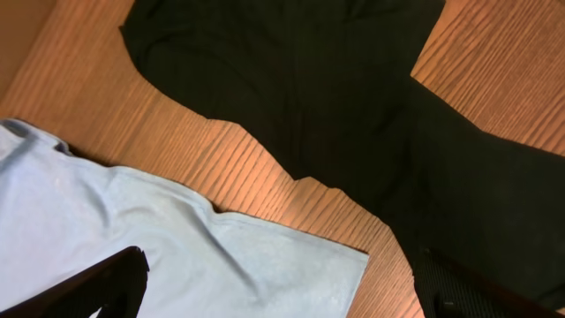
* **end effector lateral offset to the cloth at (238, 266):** 4.9 cm left
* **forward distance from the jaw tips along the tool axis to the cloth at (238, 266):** 17.8 cm
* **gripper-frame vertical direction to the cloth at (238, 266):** down
